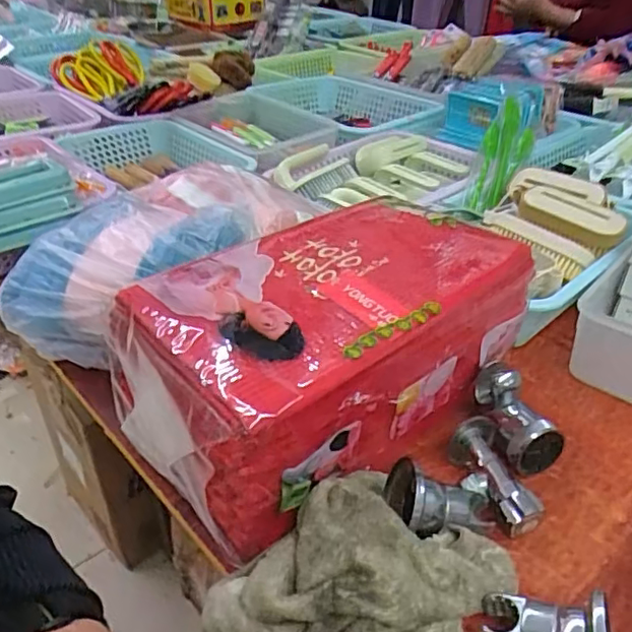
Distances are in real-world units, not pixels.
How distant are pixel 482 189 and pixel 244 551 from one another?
0.568m

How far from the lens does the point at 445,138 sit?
1.019 meters

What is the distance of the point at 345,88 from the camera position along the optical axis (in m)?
1.239

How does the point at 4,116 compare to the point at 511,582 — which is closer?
the point at 511,582

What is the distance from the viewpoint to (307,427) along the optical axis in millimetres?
391

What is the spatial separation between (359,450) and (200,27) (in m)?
1.697

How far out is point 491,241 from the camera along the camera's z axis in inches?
20.74

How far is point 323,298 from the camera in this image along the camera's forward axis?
46.5cm

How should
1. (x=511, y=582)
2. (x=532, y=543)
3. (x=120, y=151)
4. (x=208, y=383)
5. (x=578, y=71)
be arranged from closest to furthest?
1. (x=208, y=383)
2. (x=511, y=582)
3. (x=532, y=543)
4. (x=120, y=151)
5. (x=578, y=71)

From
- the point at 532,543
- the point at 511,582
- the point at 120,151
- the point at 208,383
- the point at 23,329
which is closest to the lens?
the point at 208,383

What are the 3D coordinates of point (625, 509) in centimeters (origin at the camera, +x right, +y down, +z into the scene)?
(24.6, 15.4, 47.6)

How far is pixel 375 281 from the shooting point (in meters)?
0.484

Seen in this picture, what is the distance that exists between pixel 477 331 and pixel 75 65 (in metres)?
1.117

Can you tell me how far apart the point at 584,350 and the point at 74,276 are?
50.9cm

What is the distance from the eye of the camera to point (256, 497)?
0.385 m

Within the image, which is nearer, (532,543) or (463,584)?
(463,584)

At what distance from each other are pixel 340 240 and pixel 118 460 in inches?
21.07

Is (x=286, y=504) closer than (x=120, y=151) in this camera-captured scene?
Yes

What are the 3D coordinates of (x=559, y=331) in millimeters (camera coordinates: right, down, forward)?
(272, 18, 670)

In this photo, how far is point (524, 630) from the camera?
368 mm

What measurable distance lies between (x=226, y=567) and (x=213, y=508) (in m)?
0.051

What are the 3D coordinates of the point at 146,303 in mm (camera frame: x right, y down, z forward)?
(-123, -9, 437)

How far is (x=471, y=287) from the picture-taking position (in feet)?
1.595
